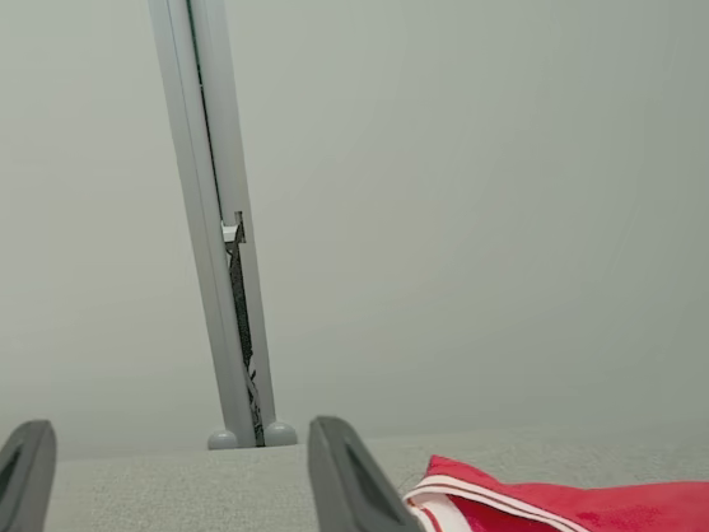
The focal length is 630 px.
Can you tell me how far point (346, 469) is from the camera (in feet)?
0.30

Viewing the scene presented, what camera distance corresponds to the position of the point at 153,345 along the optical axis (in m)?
0.71

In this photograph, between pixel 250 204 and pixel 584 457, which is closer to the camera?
pixel 584 457

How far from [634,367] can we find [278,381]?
0.38m

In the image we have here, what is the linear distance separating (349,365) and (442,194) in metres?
0.21

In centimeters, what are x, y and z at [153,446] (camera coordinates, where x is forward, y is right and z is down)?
(73.8, -24.5, 22.2)

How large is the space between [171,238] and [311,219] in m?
0.15

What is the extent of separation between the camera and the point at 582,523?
29.9 centimetres

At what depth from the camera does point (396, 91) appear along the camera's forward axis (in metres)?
0.68

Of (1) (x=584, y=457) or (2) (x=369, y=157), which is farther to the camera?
(2) (x=369, y=157)

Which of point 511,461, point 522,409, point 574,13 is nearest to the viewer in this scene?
point 511,461

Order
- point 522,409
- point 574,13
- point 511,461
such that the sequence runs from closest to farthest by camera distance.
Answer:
point 511,461 < point 574,13 < point 522,409

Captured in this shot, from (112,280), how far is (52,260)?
73 mm

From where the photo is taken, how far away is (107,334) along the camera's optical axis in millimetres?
699

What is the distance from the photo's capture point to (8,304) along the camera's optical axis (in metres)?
0.68

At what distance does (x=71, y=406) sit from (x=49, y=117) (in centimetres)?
34.0

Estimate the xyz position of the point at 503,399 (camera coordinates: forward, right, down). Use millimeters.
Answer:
(772, 165, 154)

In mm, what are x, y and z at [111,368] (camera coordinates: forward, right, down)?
(707, -286, 117)

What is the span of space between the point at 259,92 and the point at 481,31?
21.0 centimetres

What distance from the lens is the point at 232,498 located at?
38.2cm

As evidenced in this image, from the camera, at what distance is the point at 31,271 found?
67.0cm

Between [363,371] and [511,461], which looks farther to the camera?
[363,371]

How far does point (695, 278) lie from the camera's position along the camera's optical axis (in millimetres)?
752
